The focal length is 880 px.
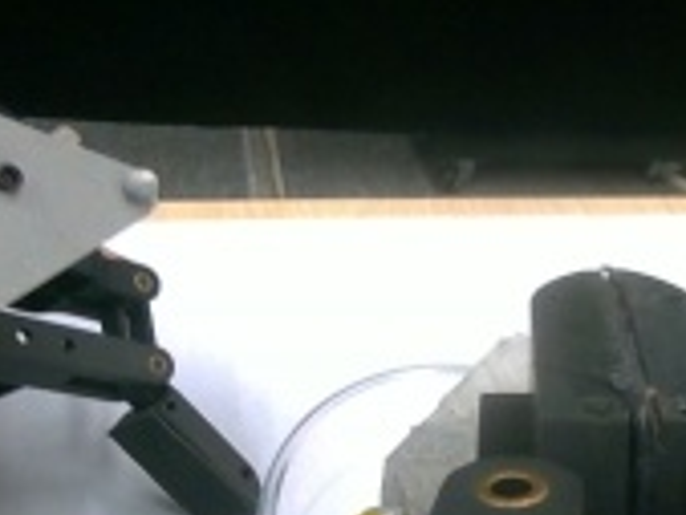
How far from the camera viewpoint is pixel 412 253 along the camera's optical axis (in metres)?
0.35

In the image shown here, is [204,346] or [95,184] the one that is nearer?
[95,184]

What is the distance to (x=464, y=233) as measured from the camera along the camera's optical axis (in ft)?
1.19

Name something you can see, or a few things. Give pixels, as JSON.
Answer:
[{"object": "tea bag", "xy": [448, 444]}]

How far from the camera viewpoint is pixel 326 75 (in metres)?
1.17

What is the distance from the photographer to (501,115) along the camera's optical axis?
4.052ft

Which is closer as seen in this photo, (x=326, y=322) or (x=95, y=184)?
(x=95, y=184)

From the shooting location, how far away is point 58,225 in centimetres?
16.1

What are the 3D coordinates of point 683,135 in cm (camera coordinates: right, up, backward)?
(52.3, 18.9, -128.9)

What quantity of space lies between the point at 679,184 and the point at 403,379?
1.38m

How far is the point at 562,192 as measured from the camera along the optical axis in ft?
4.49

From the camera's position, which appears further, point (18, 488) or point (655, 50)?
point (655, 50)

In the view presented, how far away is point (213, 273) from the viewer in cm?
33.1

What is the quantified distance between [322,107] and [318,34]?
108mm

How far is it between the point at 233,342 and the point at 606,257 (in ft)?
0.52

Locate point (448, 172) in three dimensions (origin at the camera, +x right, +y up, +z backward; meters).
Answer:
(0.162, 0.128, -1.320)

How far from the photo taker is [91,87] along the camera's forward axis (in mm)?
1158

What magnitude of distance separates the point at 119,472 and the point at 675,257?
235 mm
